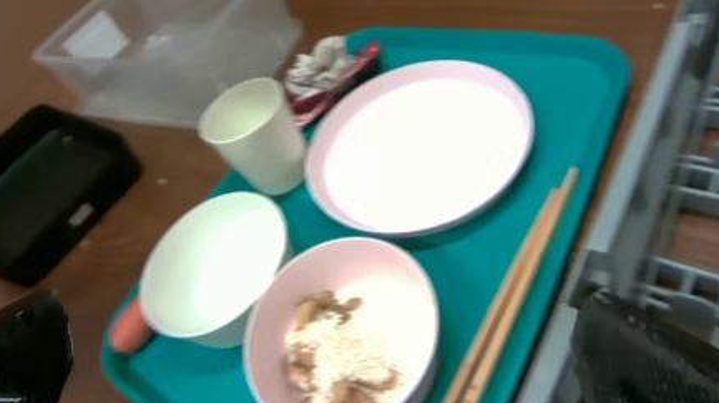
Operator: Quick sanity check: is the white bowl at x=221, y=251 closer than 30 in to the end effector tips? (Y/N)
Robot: Y.
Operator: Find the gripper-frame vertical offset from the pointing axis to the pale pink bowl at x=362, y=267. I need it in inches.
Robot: 6.6 down
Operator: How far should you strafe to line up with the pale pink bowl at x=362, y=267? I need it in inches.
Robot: 1.0 right
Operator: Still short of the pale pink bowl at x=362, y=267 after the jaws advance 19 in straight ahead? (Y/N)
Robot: N.
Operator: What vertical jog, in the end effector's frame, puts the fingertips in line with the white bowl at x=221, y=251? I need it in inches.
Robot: 8.2 down
